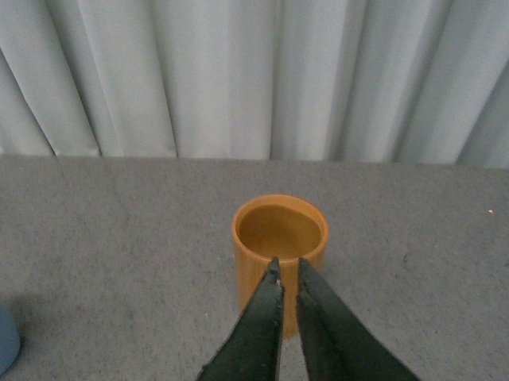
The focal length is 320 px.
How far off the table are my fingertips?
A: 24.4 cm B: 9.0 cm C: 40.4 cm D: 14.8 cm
A
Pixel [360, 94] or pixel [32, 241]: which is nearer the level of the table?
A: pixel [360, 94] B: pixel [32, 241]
B
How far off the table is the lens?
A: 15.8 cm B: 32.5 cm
B
